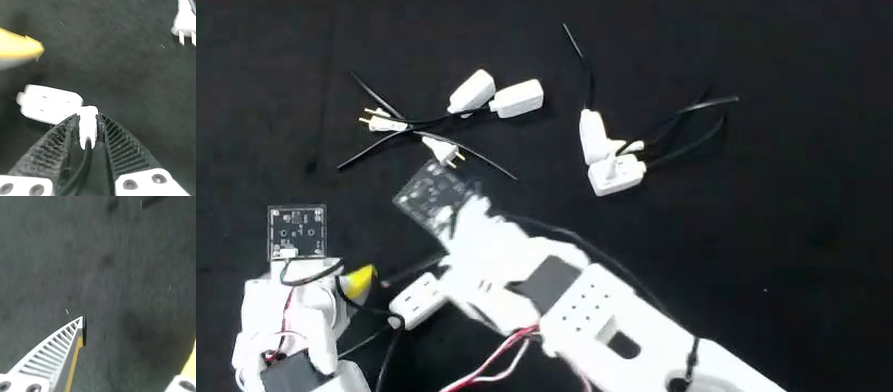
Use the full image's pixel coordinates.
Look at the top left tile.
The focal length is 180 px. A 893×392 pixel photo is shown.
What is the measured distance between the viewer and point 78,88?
7.51 inches

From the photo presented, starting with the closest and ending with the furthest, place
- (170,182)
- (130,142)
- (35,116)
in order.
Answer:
1. (170,182)
2. (130,142)
3. (35,116)

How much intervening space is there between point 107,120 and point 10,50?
0.089 meters

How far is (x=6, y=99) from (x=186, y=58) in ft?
0.625

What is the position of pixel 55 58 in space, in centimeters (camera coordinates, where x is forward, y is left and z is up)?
(19.5, 4.4, 4.2)

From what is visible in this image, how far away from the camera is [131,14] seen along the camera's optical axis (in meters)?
0.199

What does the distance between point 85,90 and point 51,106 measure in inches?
1.47

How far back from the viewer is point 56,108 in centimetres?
18.5

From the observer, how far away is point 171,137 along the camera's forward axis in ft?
0.605

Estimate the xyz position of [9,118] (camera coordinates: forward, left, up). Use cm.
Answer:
(18.9, 8.9, -2.0)

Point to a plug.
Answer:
(88, 114)

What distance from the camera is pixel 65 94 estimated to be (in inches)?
7.37

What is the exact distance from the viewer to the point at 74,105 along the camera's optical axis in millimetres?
185

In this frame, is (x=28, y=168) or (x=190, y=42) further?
(x=190, y=42)

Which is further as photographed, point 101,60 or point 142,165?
point 101,60

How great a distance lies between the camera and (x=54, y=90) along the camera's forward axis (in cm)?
18.8

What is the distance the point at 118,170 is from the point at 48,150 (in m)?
0.036

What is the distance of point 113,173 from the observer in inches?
3.26
